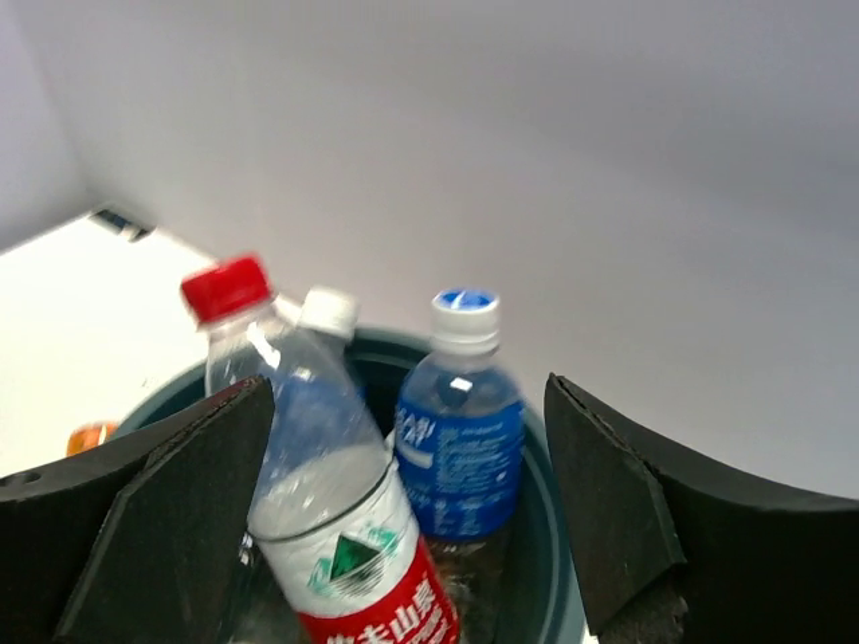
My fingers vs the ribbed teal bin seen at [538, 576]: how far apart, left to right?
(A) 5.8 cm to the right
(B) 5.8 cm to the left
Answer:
A
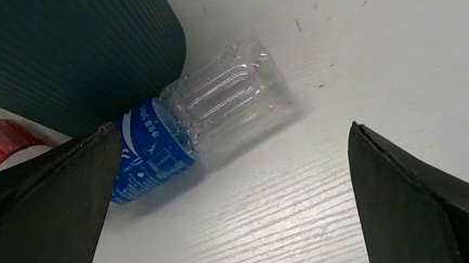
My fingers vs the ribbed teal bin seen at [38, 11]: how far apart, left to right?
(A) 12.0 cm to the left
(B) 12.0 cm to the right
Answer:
A
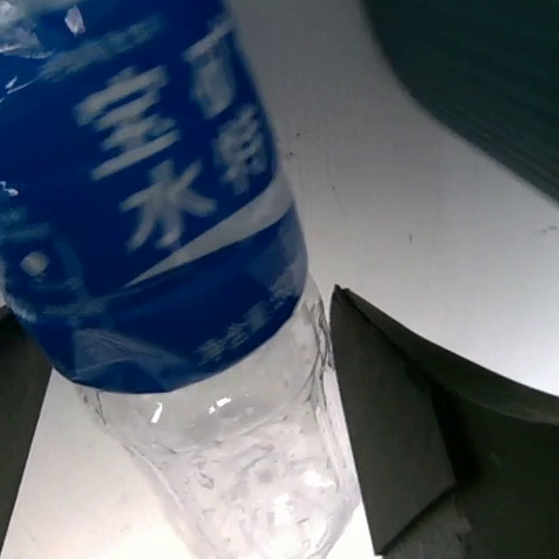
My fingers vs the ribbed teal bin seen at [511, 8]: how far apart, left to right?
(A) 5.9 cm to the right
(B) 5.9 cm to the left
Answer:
A
